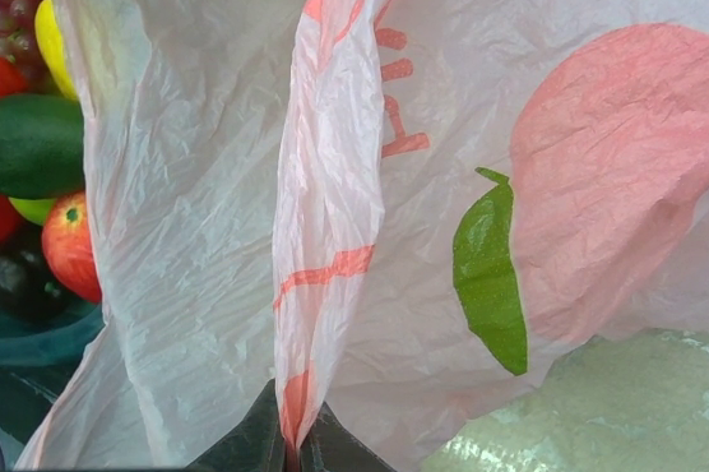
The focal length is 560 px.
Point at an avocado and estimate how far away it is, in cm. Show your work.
Location: (22, 133)
Opposite edges: (20, 95), (20, 198)
Size in pixels = 198 - 95 = 103 px
Actual size: about 5.5 cm
Distance = focal length * actual size / size in pixels = 560 * 5.5 / 103 = 29.9 cm
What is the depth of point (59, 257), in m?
0.319
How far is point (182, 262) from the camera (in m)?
0.243
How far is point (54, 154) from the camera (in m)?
0.292
